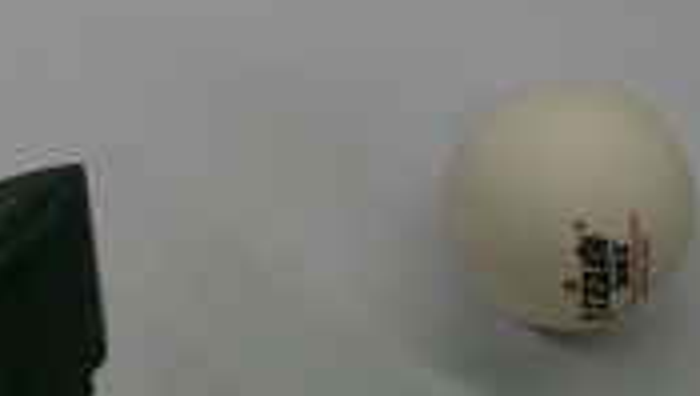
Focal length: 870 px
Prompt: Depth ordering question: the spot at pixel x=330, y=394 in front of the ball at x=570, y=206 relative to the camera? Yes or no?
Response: no

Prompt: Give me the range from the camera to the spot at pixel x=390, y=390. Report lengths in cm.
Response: Maybe 14.4 cm.

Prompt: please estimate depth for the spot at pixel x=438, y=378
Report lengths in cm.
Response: Somewhere near 14.5 cm.

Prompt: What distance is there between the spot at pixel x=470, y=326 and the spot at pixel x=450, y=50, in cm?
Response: Somewhere around 6.2 cm.

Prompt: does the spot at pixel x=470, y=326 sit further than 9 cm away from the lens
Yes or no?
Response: yes

